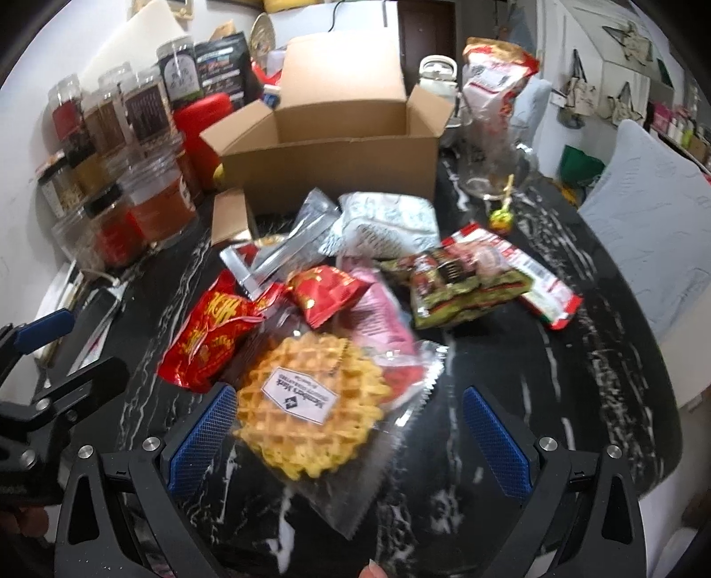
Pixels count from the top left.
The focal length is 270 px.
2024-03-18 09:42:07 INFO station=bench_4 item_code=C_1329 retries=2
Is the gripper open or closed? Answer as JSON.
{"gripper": "open"}
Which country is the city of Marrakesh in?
Marrakesh is in Morocco.
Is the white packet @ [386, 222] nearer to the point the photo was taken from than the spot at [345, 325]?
no
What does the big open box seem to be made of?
It seems to be made of cardboard.
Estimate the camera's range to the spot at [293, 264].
0.214 meters
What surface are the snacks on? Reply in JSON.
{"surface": "black marble-patterned tabletop"}
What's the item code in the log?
The item code is C_1329.
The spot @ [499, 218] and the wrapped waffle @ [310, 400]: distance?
0.245 meters
